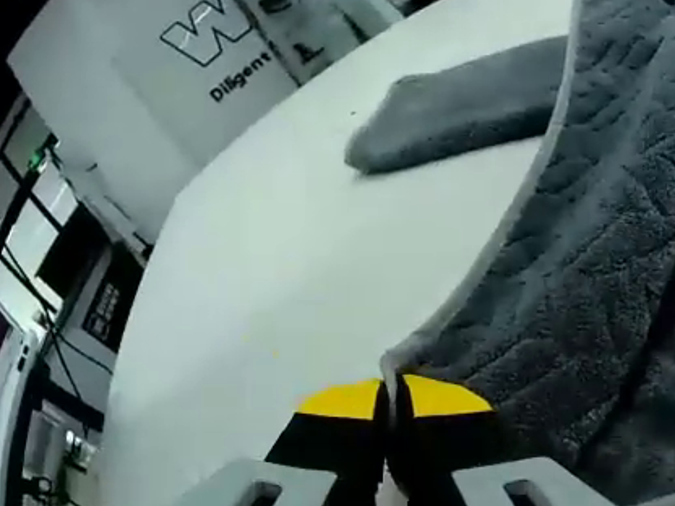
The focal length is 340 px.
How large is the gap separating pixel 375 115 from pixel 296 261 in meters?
0.160

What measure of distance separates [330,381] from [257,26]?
2620 millimetres

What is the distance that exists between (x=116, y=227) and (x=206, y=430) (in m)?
2.296

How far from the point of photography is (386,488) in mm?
117

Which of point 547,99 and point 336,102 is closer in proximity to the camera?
point 547,99

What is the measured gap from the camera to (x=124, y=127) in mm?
2016

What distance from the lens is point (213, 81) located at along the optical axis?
2214 mm

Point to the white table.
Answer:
(270, 278)

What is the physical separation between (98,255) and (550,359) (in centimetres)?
255.5

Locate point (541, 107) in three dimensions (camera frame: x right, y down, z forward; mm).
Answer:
(134, -97, 185)

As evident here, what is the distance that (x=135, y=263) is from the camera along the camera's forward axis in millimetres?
2240

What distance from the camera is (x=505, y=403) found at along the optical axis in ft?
0.335

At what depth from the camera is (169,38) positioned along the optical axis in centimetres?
194.6

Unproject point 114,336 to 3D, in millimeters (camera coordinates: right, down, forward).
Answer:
(-1315, 499, 1656)

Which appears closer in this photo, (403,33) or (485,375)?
(485,375)

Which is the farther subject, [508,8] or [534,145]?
[508,8]

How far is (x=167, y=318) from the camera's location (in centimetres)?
37.8

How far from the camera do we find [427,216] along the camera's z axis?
20.9cm
